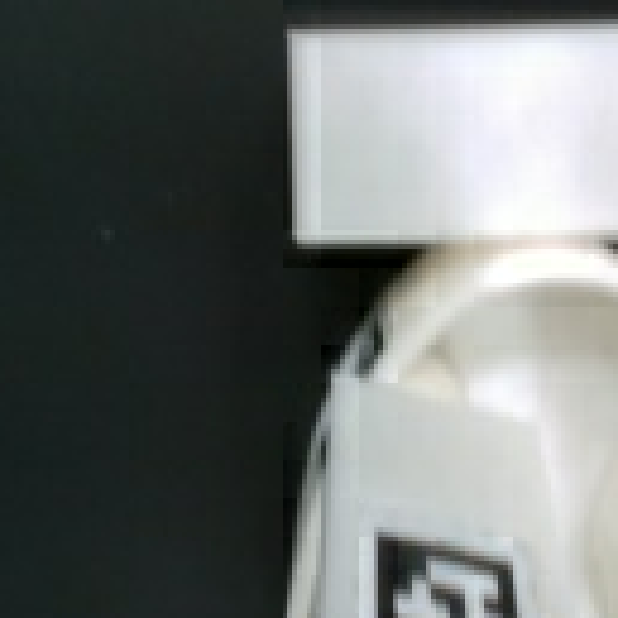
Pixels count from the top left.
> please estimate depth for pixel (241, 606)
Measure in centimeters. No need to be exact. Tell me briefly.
Roughly 18 cm.
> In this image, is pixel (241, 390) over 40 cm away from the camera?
No
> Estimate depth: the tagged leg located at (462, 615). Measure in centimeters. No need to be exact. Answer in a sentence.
I'd say 10 cm.
